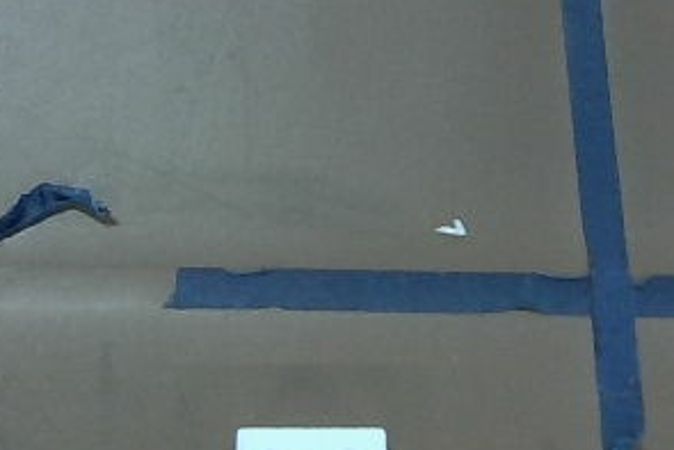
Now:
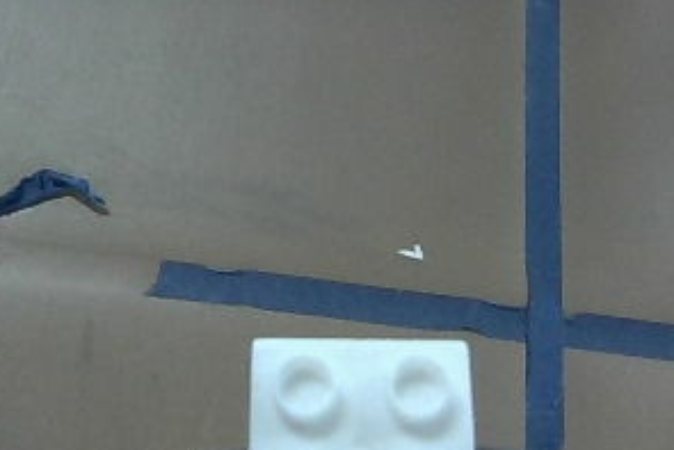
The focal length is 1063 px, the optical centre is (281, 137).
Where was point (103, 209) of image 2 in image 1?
[110, 218]
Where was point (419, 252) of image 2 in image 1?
[460, 228]
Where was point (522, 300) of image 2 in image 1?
[582, 269]
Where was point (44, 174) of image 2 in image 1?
[44, 189]
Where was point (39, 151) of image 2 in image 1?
[37, 164]
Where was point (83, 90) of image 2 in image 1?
[76, 92]
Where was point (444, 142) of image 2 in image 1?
[477, 101]
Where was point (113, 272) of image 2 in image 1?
[126, 287]
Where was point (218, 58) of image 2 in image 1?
[218, 38]
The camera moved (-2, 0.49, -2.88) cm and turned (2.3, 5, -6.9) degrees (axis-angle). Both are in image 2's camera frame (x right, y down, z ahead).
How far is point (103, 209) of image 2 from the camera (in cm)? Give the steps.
Same point in image 1: (110, 218)
Lens distortion: small
Corrected for the turn = (110, 218) rotated by (-2.3, -5, 6.9) degrees = (1, 236)
Shift in x = 1 - 103 = -102 px
Pixels from centre = 1 - 281 = -280 px
Depth = (focal length * move right - pixels from centre * move ahead) / shift = (1063 * (-2) - (-280) * (-2.88)) / (-102) = (-2126 - 806.4) / (-102) = -2932.4 / (-102) = 28.7 cm
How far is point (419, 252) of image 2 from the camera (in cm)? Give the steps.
Same point in image 1: (460, 228)
Lens distortion: small
Corrected for the turn = (460, 228) rotated by (-2.3, -5, 6.9) degrees = (352, 285)
Shift in x = 352 - 419 = -67 px
Pixels from centre = 352 - 281 = 71 px
Depth = (focal length * move right - pixels from centre * move ahead) / shift = (1063 * (-2) - 71 * (-2.88)) / (-67) = (-2126 - (-204.48)) / (-67) = -1921.52 / (-67) = 28.7 cm
